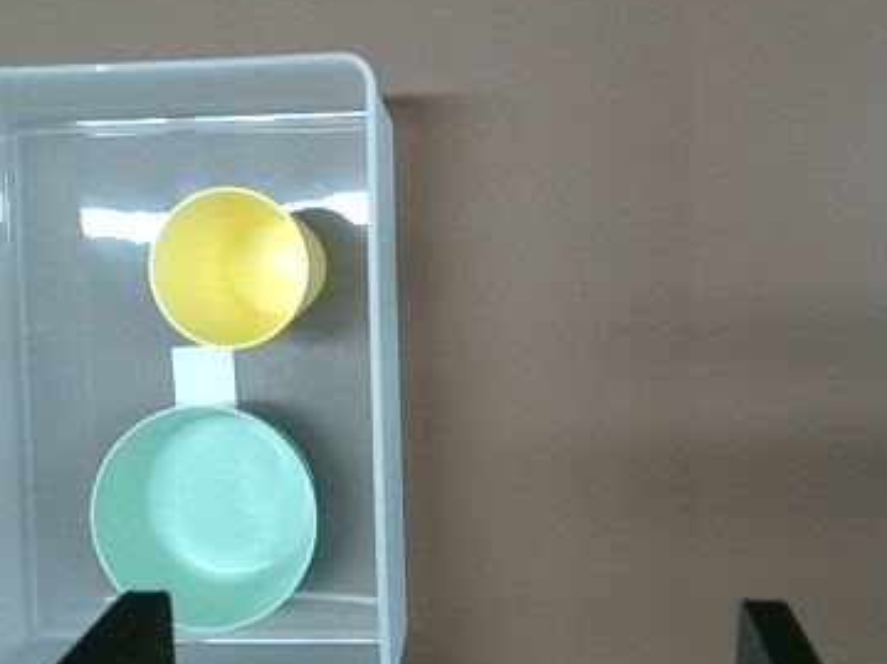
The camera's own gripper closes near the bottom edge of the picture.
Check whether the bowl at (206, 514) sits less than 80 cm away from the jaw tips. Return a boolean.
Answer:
True
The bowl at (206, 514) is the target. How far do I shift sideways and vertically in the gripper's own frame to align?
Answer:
16.8 cm left, 9.7 cm down
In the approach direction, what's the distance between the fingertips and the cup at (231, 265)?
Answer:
36.8 cm
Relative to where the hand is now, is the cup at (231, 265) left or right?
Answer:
Left
